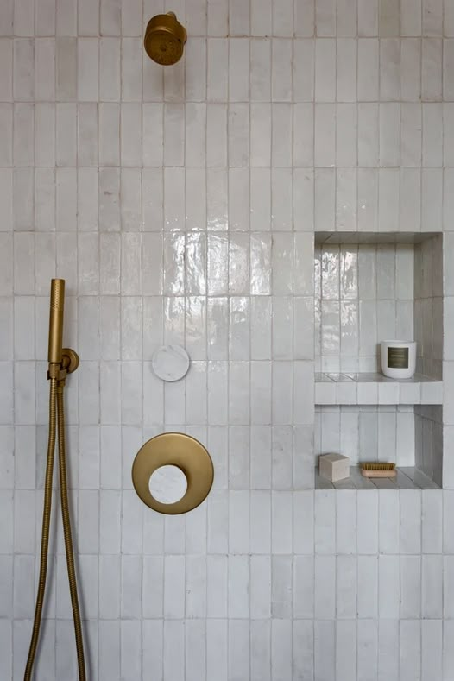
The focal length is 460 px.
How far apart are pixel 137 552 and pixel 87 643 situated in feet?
0.84

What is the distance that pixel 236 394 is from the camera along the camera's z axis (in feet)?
3.76

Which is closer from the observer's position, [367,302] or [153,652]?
[153,652]

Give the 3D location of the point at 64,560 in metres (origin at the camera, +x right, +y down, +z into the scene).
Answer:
(-0.41, 0.55, 1.14)

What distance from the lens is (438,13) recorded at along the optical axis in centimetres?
114

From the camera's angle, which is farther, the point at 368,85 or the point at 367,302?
the point at 367,302

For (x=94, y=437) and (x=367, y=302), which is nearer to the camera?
(x=94, y=437)

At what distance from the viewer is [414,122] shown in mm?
1145

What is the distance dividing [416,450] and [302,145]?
3.02ft

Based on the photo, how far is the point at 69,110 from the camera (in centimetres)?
114

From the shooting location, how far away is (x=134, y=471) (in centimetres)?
113

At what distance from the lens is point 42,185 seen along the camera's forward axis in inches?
44.9

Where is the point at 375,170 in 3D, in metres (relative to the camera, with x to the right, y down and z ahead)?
(0.37, -0.43, 1.14)

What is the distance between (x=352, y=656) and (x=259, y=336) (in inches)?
33.0

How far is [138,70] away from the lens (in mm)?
1135

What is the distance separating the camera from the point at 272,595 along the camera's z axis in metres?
1.14

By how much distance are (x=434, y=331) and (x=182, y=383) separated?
0.68 m

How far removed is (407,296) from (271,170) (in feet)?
1.87

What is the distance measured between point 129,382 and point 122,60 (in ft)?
2.63

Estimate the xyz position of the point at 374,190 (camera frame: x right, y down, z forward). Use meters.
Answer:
(0.37, -0.38, 1.14)

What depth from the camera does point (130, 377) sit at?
115 centimetres
